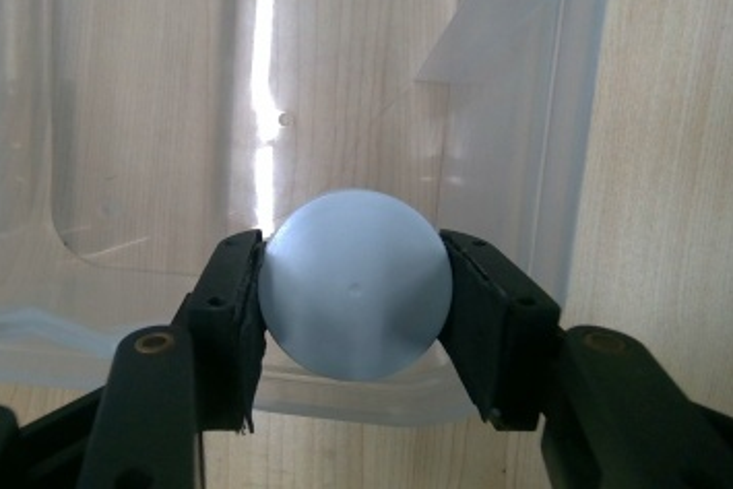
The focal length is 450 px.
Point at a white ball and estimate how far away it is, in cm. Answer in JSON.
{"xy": [356, 275], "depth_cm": 9.0}
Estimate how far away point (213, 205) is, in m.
0.200
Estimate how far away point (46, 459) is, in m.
0.064
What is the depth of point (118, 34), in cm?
19.3
